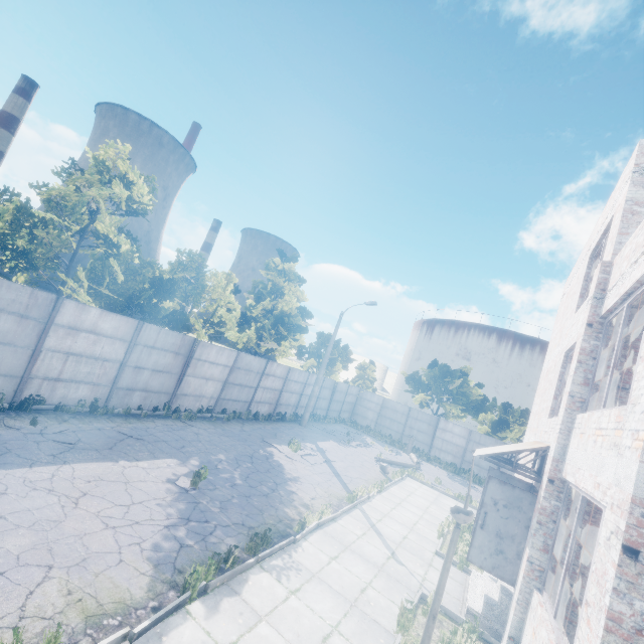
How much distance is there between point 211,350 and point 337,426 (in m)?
15.8

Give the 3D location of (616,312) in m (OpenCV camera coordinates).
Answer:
(5.89, -0.19, 6.44)

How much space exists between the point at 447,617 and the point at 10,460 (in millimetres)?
10959

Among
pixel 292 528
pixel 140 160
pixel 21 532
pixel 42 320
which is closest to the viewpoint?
pixel 21 532

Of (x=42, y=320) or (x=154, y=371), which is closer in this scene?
(x=42, y=320)

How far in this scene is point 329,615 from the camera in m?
6.37

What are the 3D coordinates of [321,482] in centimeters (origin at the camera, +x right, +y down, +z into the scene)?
(-2, 673, 1349)

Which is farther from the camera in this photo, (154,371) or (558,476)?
(154,371)

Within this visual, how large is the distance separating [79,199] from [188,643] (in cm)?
1423

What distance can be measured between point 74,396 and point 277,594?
10.2 m

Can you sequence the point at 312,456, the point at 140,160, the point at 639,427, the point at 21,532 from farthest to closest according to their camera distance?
the point at 140,160 > the point at 312,456 > the point at 21,532 > the point at 639,427

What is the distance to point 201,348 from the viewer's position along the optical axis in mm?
15953

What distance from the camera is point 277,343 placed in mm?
22797

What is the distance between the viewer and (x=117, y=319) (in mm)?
12609

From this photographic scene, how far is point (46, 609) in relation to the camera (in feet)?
15.0

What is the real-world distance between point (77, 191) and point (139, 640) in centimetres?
1579

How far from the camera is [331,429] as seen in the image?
26.4 m

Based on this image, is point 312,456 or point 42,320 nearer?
point 42,320

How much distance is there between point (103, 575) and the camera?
5445mm

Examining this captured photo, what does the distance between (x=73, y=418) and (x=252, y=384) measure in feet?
32.4

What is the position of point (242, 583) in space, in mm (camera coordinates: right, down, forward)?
(-1586, 5176, 6383)

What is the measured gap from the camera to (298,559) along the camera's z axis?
7.76 metres

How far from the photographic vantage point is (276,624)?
5711 mm
